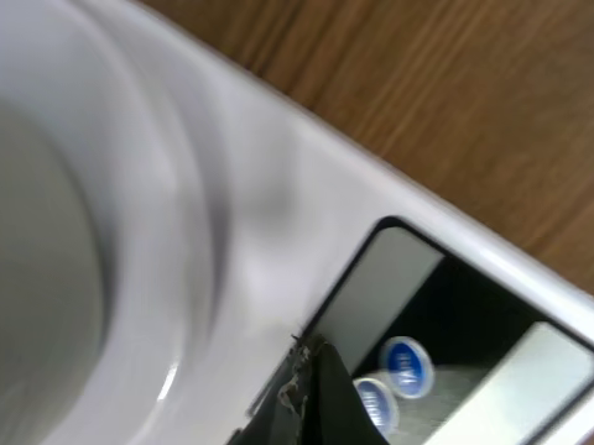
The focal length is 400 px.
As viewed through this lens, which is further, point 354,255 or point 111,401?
point 111,401

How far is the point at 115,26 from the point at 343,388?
0.345ft

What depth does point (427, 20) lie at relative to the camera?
3.86 inches

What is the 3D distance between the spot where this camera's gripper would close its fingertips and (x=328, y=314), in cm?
1.2

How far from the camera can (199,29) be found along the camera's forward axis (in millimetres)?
128

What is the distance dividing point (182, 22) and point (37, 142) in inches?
2.24

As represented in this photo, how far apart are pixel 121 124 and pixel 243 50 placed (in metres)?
0.044

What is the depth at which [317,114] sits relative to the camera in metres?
0.114

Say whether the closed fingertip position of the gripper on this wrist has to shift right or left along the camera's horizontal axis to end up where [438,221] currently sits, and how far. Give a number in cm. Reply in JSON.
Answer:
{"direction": "right", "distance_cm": 2.5}

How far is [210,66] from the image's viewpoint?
4.04 inches

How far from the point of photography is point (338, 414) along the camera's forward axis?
60mm

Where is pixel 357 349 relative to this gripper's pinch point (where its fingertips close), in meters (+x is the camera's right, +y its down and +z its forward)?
(0.009, -0.003, 0.001)

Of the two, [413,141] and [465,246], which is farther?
[413,141]

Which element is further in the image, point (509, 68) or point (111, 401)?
point (111, 401)

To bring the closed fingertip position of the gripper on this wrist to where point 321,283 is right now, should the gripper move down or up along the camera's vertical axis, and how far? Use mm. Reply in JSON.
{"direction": "up", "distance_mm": 19}

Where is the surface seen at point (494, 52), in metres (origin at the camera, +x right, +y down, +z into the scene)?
(0.047, -0.041, 0.092)

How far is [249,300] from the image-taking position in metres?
0.105

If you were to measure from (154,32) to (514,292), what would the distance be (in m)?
0.109

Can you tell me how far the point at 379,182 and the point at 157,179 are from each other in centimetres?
5.3

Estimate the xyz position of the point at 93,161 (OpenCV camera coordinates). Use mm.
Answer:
(-53, -16, 107)

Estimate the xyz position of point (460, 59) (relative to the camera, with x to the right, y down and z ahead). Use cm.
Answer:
(4.0, -4.0, 9.6)

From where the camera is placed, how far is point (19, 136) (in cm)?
11.5

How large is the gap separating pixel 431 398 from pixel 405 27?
92 mm

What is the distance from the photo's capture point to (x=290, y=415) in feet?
0.199

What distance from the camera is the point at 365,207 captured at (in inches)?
3.55
